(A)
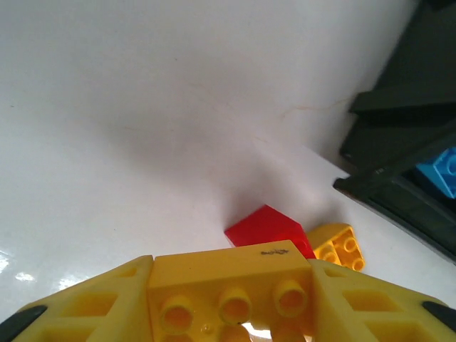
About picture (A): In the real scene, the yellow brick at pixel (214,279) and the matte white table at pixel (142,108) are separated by 4.0 inches, point to point.
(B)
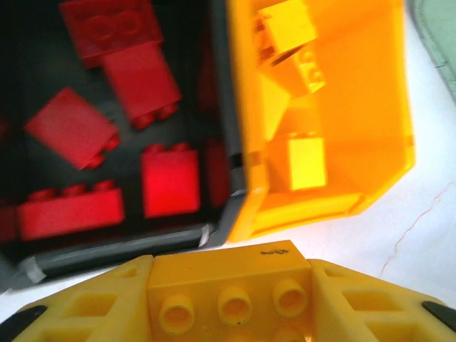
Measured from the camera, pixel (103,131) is 6.7 inches away.
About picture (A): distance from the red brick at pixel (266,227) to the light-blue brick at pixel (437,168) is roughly 5.0 inches
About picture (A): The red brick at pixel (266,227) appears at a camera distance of 5.8 inches.
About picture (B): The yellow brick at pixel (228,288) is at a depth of 2.9 inches.
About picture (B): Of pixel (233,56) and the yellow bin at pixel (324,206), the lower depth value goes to pixel (233,56).
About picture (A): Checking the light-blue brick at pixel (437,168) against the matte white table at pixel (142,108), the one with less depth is the matte white table.
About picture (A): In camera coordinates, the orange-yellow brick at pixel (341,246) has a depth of 6.6 inches.
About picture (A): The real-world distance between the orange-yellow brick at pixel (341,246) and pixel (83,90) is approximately 6.5 inches.
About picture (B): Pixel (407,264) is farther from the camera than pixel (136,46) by 5.2 inches.
